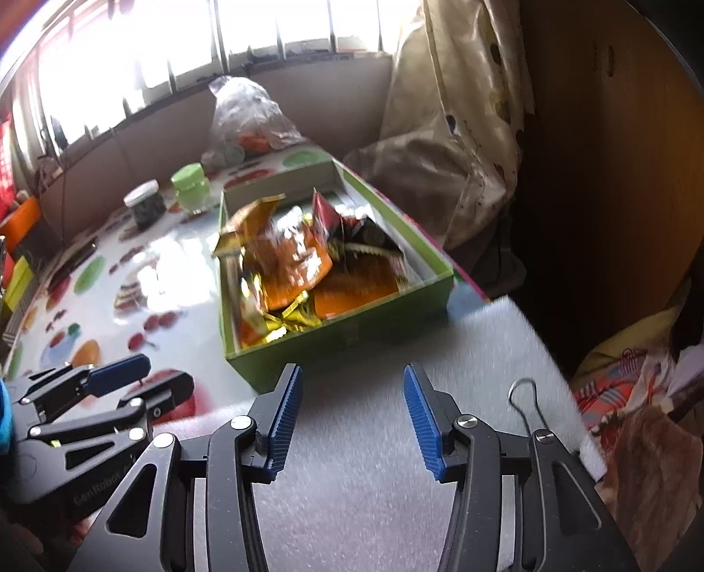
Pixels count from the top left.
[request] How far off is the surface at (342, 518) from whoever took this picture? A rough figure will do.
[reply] 0.10 m
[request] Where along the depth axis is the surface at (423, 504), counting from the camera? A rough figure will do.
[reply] 0.10 m
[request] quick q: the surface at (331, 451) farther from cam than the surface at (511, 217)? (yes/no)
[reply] no
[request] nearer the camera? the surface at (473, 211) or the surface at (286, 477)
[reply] the surface at (286, 477)
